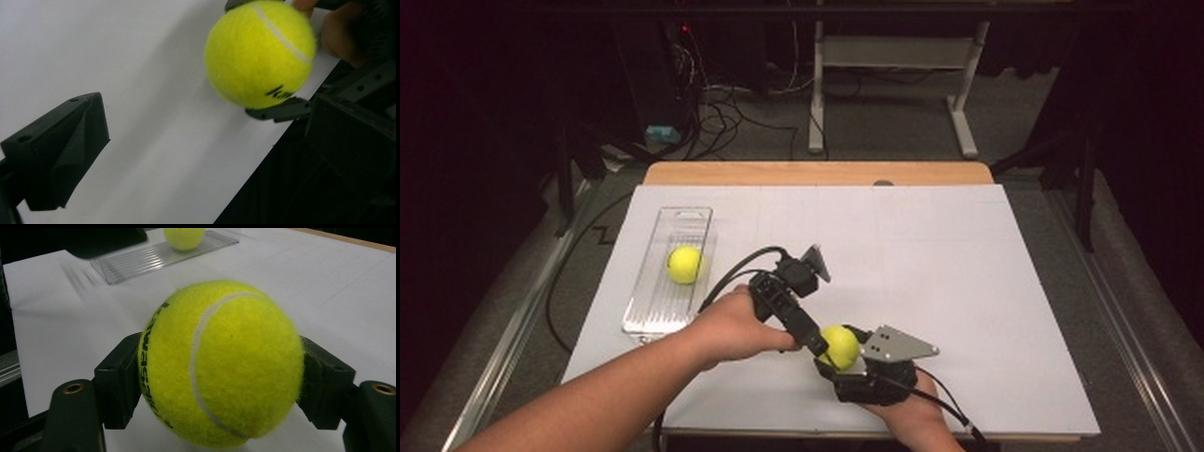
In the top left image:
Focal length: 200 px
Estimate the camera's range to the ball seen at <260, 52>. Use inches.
4.1 in or so.

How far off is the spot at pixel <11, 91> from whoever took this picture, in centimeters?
About 16.4 cm from the camera.

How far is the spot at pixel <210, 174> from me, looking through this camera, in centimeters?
About 21.0 cm.

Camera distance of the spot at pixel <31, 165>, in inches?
Somewhere near 2.1 in.

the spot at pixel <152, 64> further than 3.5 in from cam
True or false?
True.

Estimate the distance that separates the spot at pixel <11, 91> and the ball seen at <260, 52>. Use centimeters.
Looks like 19.3 cm.

